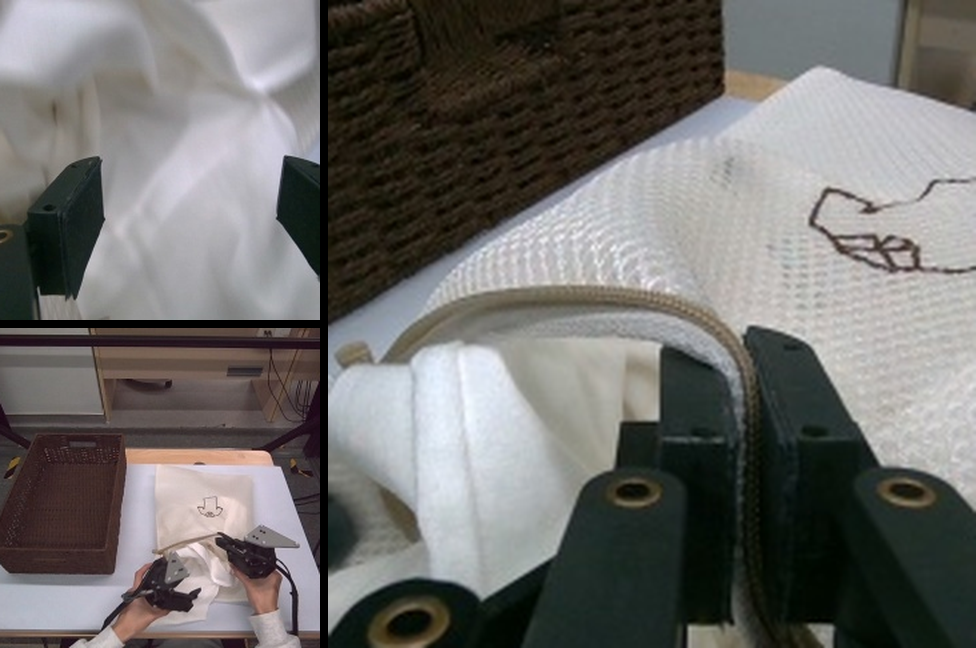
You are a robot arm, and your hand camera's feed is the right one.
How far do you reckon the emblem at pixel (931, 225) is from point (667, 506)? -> 8.2 inches
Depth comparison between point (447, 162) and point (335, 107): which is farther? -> Point (447, 162)
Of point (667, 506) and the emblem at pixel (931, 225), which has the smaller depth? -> Point (667, 506)
